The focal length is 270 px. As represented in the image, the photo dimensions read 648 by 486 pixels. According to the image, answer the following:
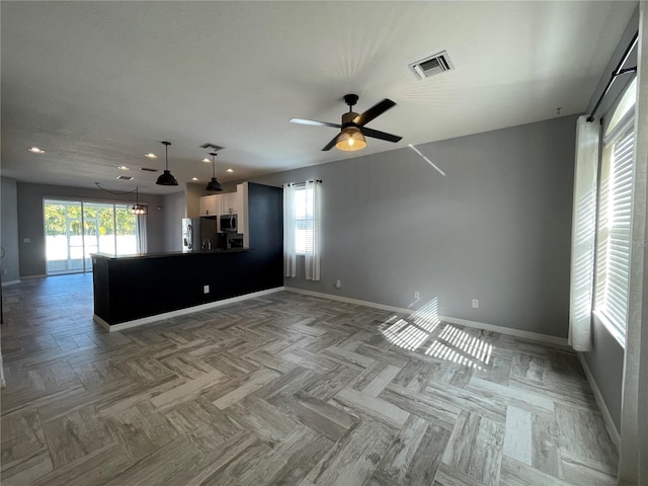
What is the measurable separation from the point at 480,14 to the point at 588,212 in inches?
80.7

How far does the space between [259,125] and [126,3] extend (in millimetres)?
1897

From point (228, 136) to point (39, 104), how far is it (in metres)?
1.94

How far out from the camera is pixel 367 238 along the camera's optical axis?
16.1 feet

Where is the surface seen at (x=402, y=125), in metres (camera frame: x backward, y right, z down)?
(-3.50, 1.03, -1.55)

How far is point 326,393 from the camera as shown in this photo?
2.30 metres

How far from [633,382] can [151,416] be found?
114 inches

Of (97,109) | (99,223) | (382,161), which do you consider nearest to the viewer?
(97,109)

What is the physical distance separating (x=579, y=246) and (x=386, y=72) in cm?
245

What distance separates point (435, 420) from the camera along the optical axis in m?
1.97

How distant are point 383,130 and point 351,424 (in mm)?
3429

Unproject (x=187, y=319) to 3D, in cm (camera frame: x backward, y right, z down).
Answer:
(-419, -214, 120)

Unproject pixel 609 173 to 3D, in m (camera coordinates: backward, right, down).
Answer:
(-2.37, 2.53, -0.62)

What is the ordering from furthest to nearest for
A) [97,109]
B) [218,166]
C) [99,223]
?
[99,223], [218,166], [97,109]

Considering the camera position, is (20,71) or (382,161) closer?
(20,71)

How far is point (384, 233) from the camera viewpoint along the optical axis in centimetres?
467

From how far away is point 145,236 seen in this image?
9.59 meters

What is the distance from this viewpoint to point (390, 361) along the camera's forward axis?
9.29 ft

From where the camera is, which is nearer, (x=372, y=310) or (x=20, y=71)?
(x=20, y=71)

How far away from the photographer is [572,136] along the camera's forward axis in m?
3.15

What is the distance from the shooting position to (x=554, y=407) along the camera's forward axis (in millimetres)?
2117

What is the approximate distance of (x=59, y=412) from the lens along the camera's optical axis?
6.66ft
